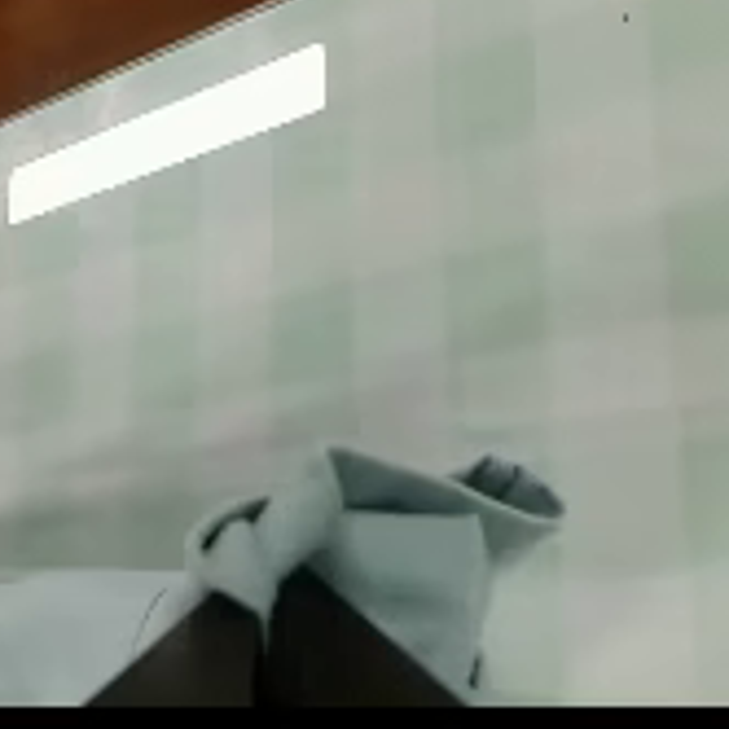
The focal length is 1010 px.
Has the spot at pixel [612, 393] got more than 6 in of space between it and the camera? True or false? True
Has the spot at pixel [313, 256] got more than 20 in of space between it and the camera? True or false? False
Has the spot at pixel [85, 182] got more than 8.2 in of space between it and the camera? True or false? True
Has the spot at pixel [349, 142] got more than 30 in of space between it and the camera? True or false? False
